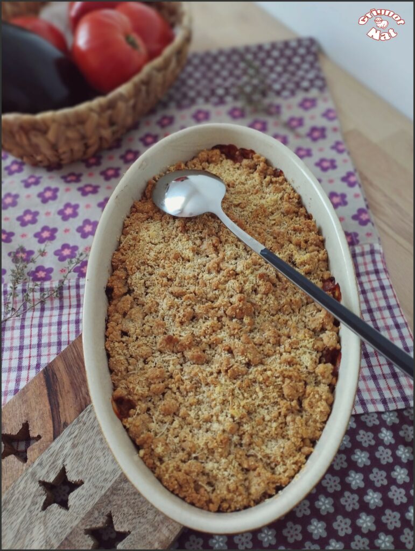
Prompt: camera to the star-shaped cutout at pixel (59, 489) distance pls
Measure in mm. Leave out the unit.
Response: 616

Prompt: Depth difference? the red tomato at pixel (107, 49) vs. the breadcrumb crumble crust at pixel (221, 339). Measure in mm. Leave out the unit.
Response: 189

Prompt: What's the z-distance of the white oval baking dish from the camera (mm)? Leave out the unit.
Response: 616

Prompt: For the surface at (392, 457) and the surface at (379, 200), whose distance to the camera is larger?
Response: surface at (379, 200)

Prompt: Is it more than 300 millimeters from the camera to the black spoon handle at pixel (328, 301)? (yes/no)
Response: yes

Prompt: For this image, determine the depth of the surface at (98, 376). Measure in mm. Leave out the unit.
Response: 583

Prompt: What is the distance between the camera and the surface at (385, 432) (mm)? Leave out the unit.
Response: 657

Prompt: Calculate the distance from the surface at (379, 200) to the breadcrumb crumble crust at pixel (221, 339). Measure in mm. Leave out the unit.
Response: 281

